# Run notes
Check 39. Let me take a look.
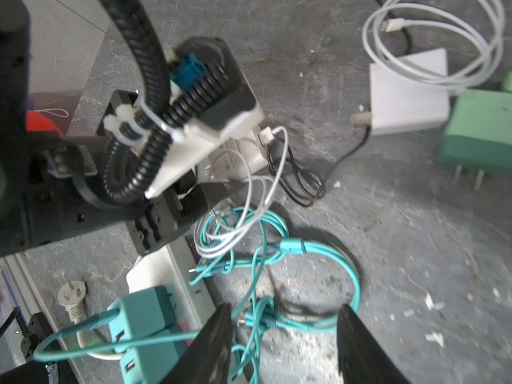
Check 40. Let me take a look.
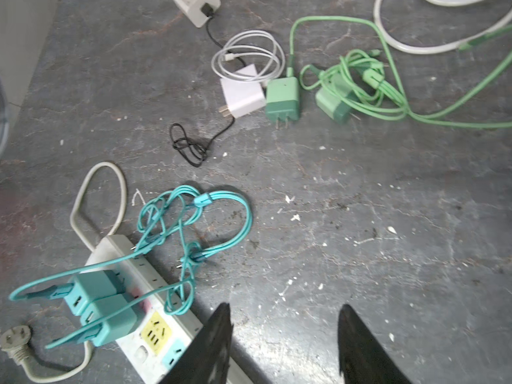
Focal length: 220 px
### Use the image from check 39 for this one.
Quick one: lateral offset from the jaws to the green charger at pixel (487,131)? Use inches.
right by 5.2 inches

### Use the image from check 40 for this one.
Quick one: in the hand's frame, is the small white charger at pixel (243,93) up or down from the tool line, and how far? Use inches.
up by 2.4 inches

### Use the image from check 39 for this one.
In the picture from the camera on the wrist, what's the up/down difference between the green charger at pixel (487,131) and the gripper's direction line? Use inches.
up by 2.1 inches

